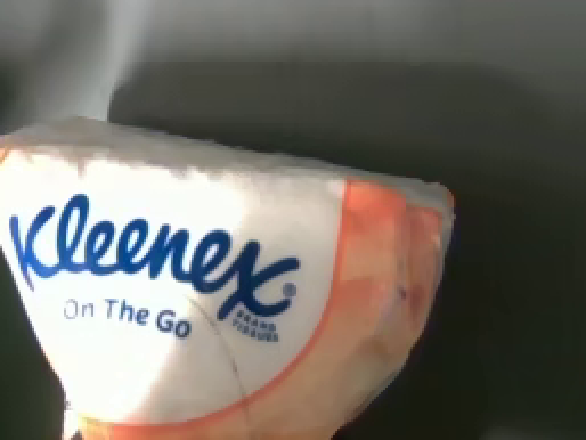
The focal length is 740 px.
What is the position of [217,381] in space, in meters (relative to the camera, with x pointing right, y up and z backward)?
(-0.007, -0.014, -0.067)

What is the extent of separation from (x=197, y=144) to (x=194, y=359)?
25 mm

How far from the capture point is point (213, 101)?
0.103 meters

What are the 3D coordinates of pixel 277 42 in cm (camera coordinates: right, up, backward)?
(-0.2, 2.4, -10.0)

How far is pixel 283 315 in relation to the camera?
0.067m

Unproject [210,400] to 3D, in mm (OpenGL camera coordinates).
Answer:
(-8, -16, -67)

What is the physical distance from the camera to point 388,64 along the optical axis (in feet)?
0.325

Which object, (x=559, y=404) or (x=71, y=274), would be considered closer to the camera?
(x=71, y=274)

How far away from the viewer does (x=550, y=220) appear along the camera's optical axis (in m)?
0.099

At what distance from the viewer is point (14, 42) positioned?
103 millimetres

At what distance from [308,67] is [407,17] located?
14 mm

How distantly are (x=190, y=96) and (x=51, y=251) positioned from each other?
0.042 m

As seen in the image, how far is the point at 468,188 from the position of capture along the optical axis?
0.100m

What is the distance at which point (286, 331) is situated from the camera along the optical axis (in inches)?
2.65

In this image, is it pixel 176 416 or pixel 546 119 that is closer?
pixel 176 416

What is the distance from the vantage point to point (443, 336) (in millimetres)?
104

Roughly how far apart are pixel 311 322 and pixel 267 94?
43 millimetres

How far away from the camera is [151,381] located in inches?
2.62

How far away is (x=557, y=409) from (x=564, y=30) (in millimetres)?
49
